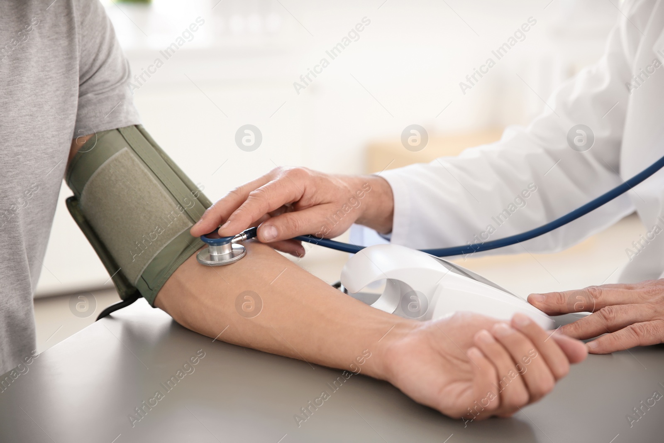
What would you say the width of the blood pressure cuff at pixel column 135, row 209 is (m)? My estimate is 0.132 m.
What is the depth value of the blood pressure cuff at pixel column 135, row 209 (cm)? Its depth is about 61.7 cm.
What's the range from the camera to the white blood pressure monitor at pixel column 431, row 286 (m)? Around 0.545 m.
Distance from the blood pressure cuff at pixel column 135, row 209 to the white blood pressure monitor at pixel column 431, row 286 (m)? Estimated: 0.242 m.
